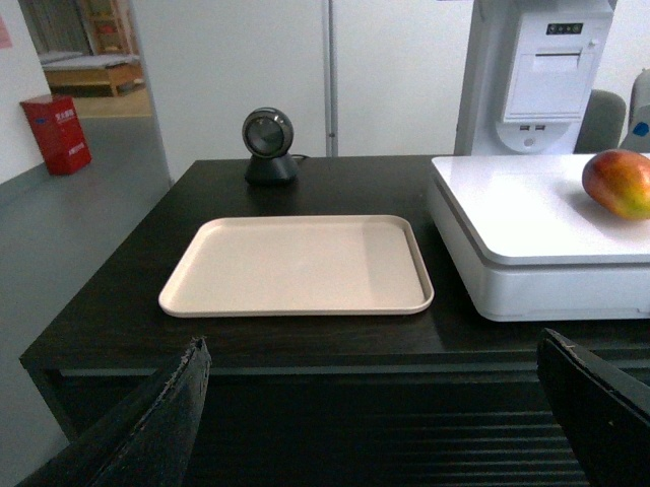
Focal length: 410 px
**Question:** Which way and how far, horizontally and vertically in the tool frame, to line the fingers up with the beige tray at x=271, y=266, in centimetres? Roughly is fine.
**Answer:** Move 9 centimetres to the left and 21 centimetres down.

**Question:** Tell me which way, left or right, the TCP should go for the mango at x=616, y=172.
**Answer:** Should be right.

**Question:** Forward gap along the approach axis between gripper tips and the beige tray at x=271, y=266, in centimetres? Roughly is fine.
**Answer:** Roughly 36 centimetres ahead of the tips.

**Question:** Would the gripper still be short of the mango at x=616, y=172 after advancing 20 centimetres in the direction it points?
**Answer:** yes

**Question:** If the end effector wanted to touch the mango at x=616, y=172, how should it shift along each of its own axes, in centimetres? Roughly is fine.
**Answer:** The hand-frame displacement from the fingertips to the mango at x=616, y=172 is 27 centimetres to the right, 7 centimetres down and 31 centimetres forward.

